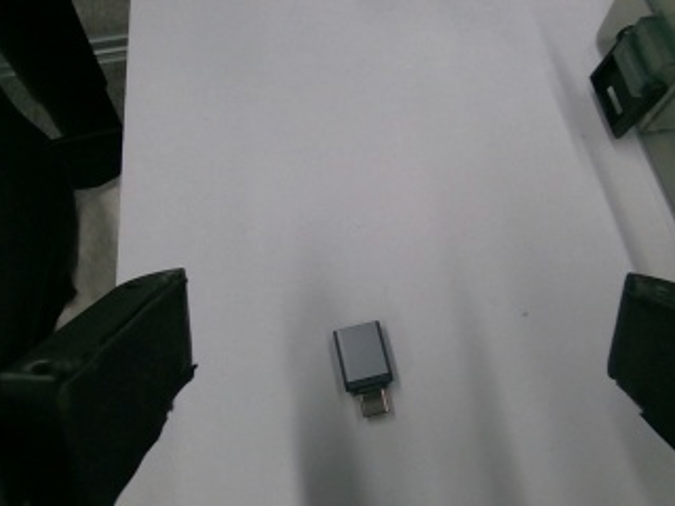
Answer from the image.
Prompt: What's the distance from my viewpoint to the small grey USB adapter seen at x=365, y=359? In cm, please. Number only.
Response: 13

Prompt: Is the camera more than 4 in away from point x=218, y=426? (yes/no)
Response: yes

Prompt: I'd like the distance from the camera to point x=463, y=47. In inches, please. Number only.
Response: 7

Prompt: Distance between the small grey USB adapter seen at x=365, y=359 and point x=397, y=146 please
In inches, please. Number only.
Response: 3

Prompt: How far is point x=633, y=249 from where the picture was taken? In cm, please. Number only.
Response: 15

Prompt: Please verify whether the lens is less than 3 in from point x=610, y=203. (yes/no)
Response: no

